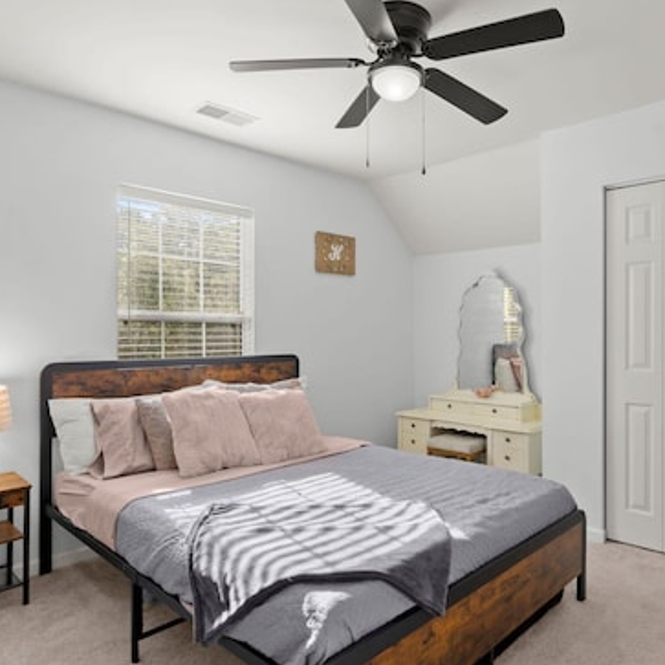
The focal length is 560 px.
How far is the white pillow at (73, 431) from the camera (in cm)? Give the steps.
Opposite edges: (70, 398), (78, 473)
Real size ≈ 39.7 cm
Size in the image = √((78 − 70)² + (473 − 398)²) = 75 px
Distance from the camera = focal length × real size ÷ size in the image = 560 × 39.7 ÷ 75 = 296.4 cm
